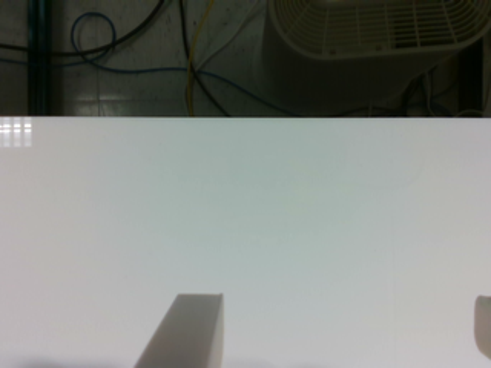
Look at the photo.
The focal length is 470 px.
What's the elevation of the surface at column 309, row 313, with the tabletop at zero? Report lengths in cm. about 0.0 centimeters
